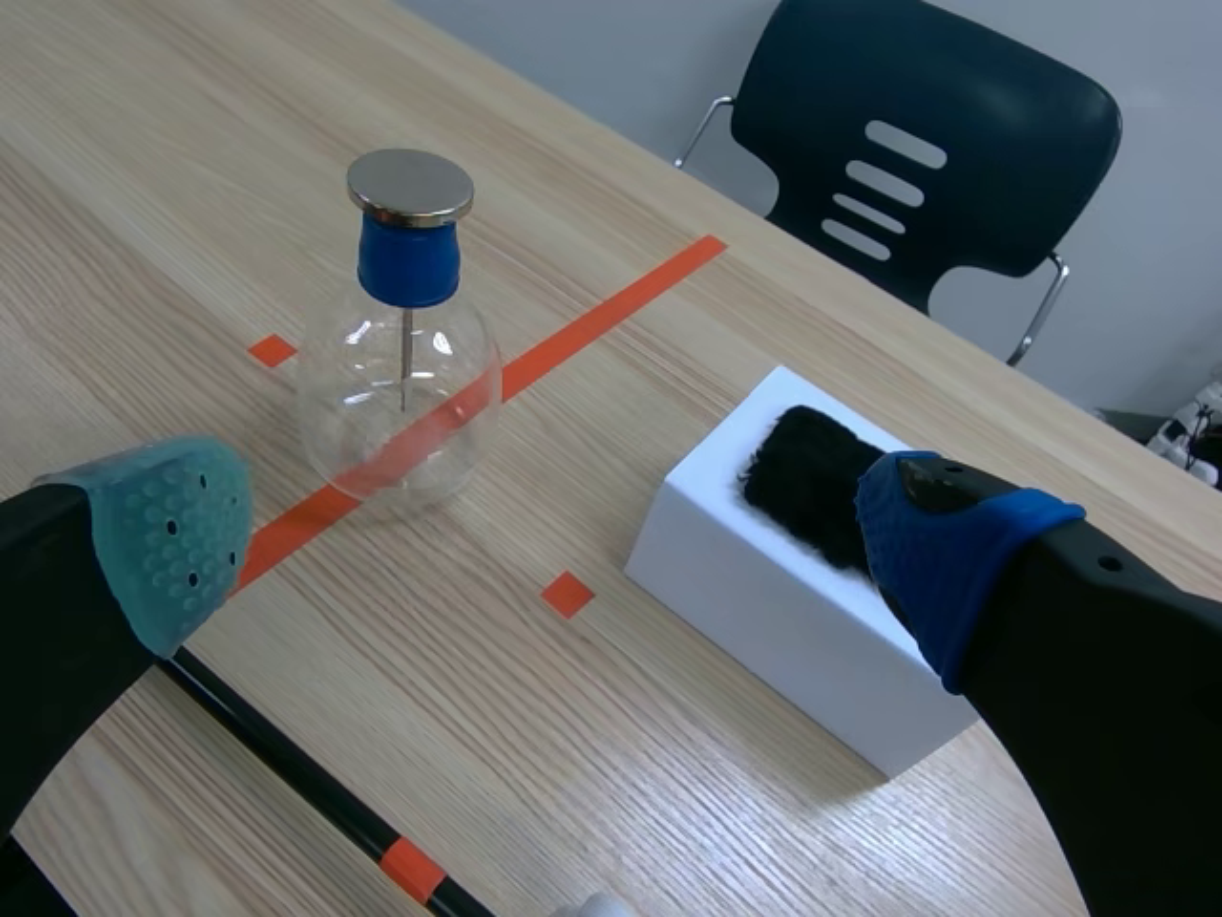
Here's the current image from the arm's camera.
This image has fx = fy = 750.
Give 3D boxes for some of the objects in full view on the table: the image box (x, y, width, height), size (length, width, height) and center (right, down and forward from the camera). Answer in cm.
- clear glass jar: [298, 151, 202, 357], [8.2, 6.6, 15.3], [-9.2, -4.1, 32.5] cm

